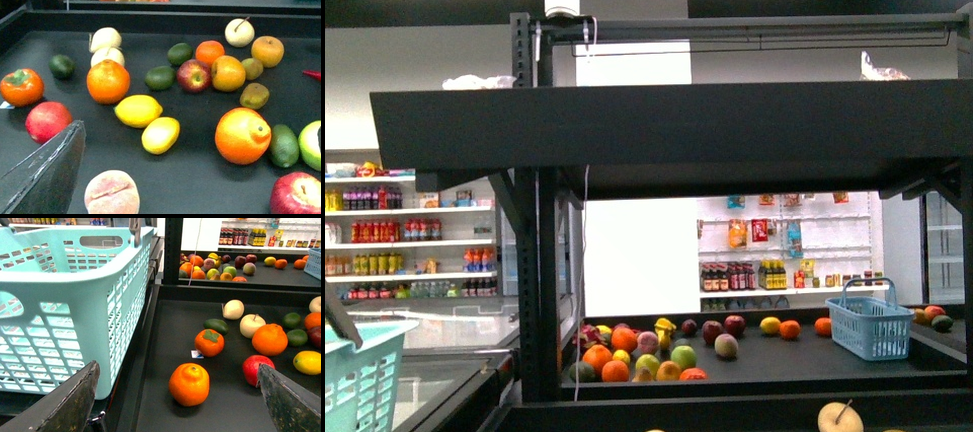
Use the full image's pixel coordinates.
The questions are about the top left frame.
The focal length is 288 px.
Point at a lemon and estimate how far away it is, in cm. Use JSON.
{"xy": [161, 135], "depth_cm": 53.7}
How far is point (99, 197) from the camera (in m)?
0.396
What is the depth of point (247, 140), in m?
0.484
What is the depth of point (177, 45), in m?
0.832
